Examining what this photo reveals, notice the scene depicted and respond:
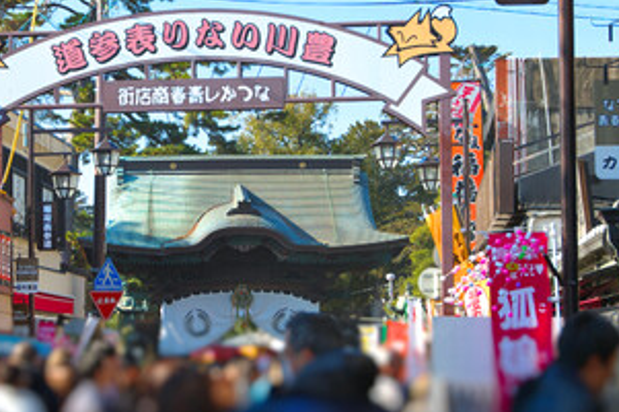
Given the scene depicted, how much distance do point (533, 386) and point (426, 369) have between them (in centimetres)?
148

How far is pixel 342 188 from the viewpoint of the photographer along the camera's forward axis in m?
42.4

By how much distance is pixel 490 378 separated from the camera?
28.8 feet

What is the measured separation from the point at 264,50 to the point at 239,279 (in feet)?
52.5

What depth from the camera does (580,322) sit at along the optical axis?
24.9 feet

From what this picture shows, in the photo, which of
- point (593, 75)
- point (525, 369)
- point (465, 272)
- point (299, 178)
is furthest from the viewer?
point (299, 178)

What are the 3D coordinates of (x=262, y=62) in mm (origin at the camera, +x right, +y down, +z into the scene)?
(-703, -2110, 21618)

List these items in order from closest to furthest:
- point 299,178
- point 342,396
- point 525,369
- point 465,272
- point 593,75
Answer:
point 342,396 < point 525,369 < point 465,272 < point 593,75 < point 299,178

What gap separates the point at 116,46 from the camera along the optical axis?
21.7 metres

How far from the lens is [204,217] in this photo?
36436 mm

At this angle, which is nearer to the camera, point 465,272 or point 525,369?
point 525,369

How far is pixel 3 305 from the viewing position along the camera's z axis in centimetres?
3407

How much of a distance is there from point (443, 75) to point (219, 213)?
1474cm

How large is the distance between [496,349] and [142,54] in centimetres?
1045

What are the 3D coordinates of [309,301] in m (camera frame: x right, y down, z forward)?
(0.00, 2.51, 38.11)

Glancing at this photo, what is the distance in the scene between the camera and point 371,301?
43547mm

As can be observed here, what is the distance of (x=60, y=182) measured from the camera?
1114 inches

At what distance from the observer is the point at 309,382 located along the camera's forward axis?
6157 millimetres

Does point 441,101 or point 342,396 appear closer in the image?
point 342,396

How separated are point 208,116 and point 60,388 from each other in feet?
147

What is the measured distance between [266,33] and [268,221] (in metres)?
14.6

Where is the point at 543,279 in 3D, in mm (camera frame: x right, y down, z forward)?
(2304, 723, 14494)
